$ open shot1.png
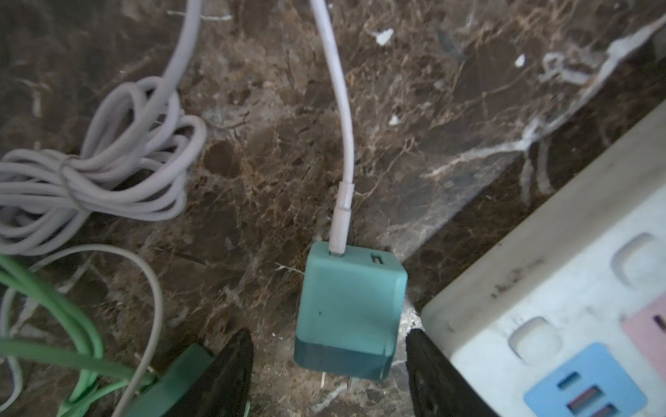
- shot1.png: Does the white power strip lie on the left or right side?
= right
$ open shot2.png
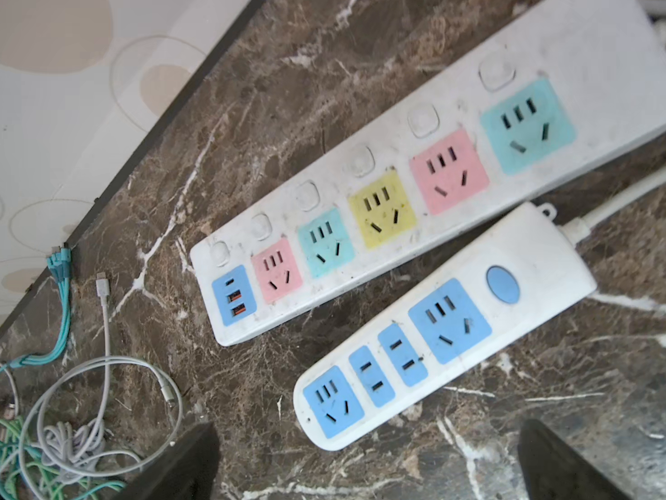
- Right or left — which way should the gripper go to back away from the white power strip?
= left
